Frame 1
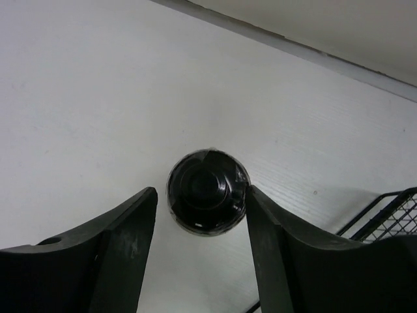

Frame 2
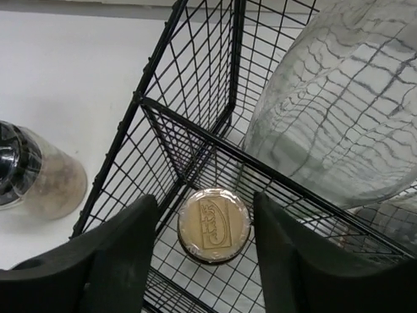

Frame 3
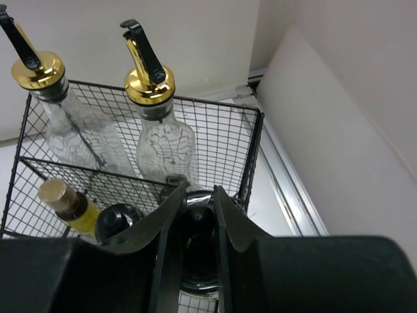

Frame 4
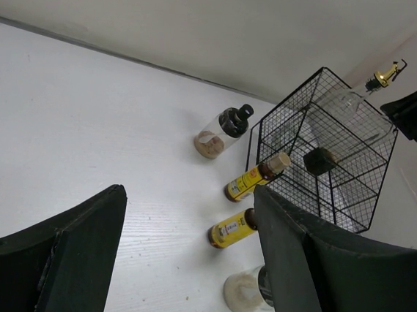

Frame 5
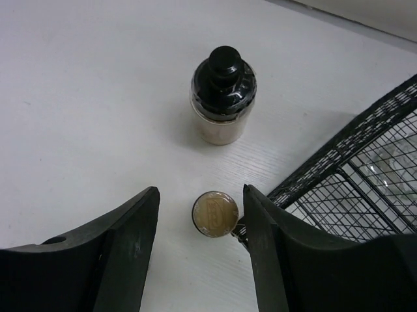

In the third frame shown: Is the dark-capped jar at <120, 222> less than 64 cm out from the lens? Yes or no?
Yes.
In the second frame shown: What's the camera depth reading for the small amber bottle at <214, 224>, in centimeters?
12.4
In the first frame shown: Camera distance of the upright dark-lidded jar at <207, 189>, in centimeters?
15.2
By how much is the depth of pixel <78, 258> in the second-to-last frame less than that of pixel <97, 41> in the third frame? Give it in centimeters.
34.2
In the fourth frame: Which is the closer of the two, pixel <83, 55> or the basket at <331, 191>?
pixel <83, 55>
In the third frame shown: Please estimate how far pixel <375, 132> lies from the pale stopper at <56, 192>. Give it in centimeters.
38.5
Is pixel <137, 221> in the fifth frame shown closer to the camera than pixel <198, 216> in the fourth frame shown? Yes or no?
Yes.
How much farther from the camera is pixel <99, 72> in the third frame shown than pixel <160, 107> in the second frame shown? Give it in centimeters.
34.4
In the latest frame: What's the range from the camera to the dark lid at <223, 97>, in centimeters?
21.6
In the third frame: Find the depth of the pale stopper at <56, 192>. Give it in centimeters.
26.1
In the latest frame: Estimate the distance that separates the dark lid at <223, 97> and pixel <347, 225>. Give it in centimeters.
21.4
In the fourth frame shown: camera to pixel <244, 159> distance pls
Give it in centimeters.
67.7
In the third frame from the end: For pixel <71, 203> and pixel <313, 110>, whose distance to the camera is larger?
pixel <313, 110>
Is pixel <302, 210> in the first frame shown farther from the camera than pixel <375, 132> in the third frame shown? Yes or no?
No.
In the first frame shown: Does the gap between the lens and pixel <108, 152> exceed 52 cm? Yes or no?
No.
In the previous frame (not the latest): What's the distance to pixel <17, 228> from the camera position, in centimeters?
35.2
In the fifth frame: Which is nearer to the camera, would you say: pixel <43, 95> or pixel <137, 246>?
pixel <137, 246>
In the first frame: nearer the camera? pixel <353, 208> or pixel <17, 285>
pixel <17, 285>
